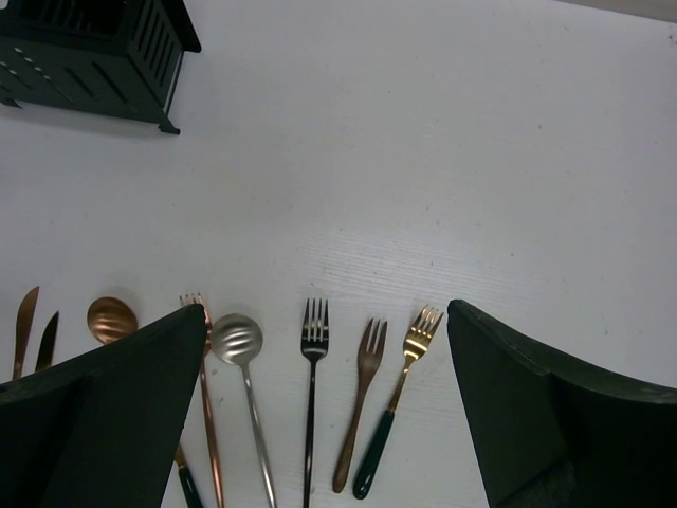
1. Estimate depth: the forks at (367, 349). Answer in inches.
16 in
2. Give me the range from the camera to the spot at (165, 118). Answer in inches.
16 in
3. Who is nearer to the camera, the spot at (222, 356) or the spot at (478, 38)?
the spot at (222, 356)
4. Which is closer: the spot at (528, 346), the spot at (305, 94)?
the spot at (528, 346)
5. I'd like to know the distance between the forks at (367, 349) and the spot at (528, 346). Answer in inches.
13 in
